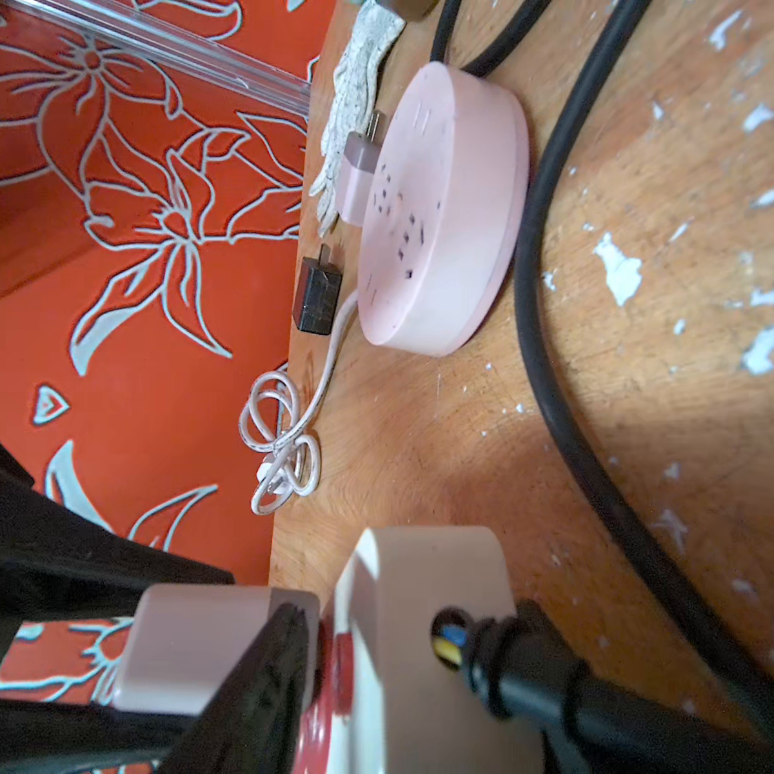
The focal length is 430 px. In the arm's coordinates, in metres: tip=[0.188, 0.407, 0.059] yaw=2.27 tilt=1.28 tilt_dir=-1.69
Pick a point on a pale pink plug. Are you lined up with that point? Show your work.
Pale pink plug: at (195, 644)
Where the gripper would land if it went straight down: (408, 624)
Offset right in the image ≈ -0.024 m
Offset up in the image ≈ -0.006 m
Image right, in the arm's axes = (cos(yaw), sin(yaw)) = (cos(2.27), sin(2.27)) = (-0.644, 0.765)
Image up, in the arm's axes = (-sin(yaw), cos(yaw)) = (-0.765, -0.644)
Move = offset right × image right + offset up × image up = -0.024 × (-0.644, 0.765) + (-0.006) × (-0.765, -0.644) = (0.020, -0.014) m
Goal = tip + move = (0.188, 0.407) + (0.020, -0.014) = (0.208, 0.393) m
Distance to move = √(0.020² + (-0.014)²) = 0.024 m
Lined up (within 0.02 m)? 0.024 ≥ 0.02, so no
